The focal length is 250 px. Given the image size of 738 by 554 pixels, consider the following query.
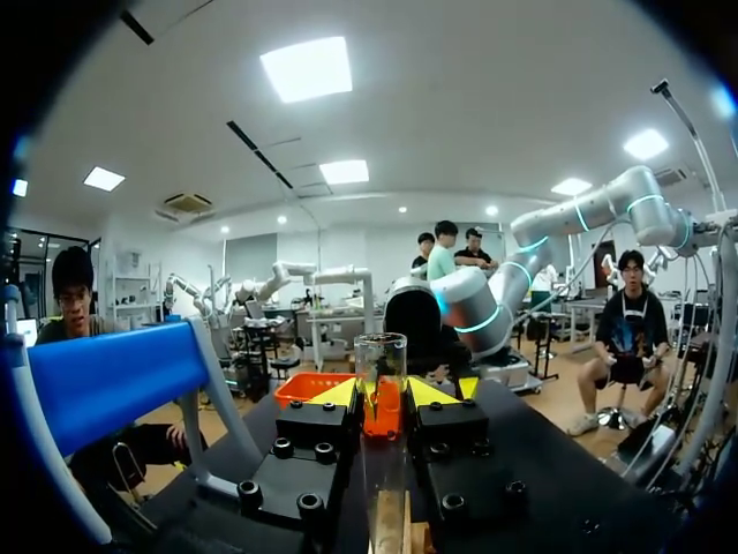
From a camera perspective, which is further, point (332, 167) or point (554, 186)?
point (554, 186)

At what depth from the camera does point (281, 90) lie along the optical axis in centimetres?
127.7

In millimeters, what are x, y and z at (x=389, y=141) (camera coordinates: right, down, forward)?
(94, -1612, 2331)

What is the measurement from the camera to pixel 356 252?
209.89 inches

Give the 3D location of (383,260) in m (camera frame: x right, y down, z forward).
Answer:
(0.063, -0.623, 5.319)

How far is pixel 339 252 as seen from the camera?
5.343 meters

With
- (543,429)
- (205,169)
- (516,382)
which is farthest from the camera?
(205,169)

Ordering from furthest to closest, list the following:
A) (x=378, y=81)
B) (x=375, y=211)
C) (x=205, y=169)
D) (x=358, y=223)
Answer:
(x=358, y=223)
(x=375, y=211)
(x=205, y=169)
(x=378, y=81)

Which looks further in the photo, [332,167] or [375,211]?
[375,211]

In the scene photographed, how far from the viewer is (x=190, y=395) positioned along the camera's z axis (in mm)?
210

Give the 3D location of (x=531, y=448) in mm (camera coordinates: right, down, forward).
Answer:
(271, 287, 309)

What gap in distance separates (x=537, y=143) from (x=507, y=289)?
9.173 ft

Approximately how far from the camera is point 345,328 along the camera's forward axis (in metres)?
3.908

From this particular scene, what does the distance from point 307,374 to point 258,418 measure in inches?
6.76

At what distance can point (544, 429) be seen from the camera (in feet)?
1.155

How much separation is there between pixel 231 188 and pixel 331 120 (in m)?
2.015

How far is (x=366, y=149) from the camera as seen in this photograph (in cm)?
247.4

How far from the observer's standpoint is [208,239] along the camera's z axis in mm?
4913

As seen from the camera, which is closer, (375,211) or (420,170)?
(420,170)

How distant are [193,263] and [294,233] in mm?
2592

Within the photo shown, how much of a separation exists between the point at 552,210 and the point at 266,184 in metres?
3.492

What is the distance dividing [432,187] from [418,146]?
1280 millimetres

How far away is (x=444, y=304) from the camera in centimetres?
44.7
